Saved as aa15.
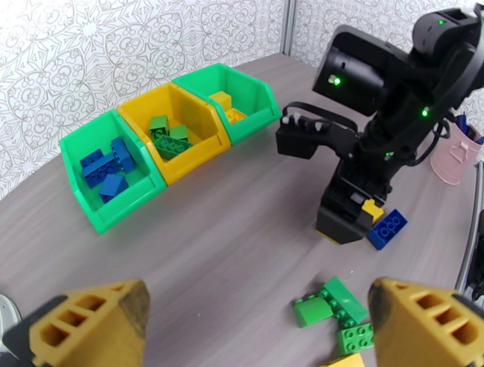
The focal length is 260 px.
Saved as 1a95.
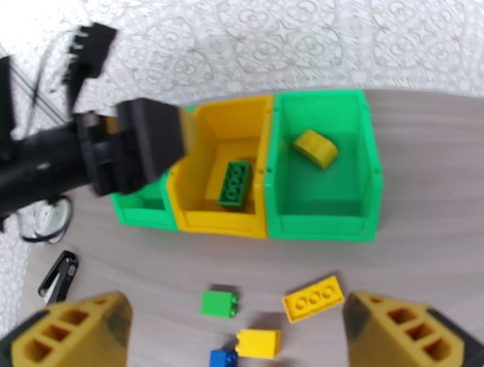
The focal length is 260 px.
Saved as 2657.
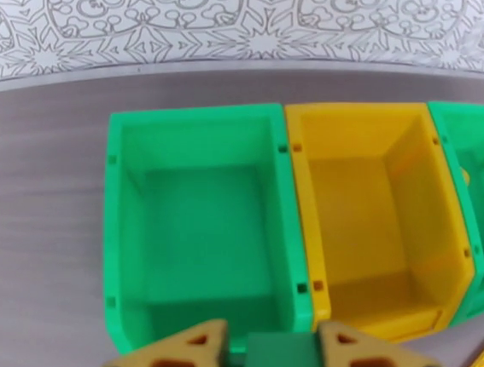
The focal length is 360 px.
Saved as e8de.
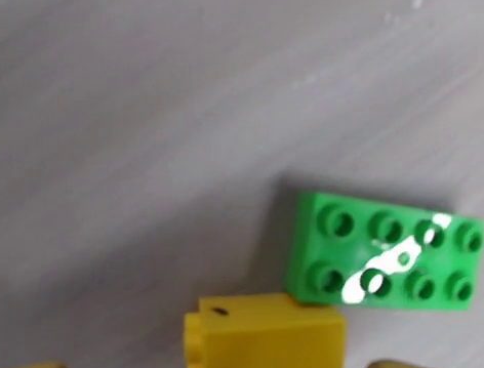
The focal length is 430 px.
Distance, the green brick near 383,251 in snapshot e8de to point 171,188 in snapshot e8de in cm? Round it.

7

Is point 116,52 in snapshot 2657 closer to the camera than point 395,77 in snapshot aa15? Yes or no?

no

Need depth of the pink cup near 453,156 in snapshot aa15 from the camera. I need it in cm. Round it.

37

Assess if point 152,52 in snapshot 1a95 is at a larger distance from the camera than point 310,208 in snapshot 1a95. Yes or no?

yes

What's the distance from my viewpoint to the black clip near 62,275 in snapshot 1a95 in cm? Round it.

37

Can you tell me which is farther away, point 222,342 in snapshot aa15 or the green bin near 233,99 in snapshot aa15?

green bin near 233,99 in snapshot aa15

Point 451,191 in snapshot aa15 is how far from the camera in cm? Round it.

39

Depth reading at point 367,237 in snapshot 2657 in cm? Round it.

29

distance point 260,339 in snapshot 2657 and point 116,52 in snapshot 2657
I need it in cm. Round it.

35

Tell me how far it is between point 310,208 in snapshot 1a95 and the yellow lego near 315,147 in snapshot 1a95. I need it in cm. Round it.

8

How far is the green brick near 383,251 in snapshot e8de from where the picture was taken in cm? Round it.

12

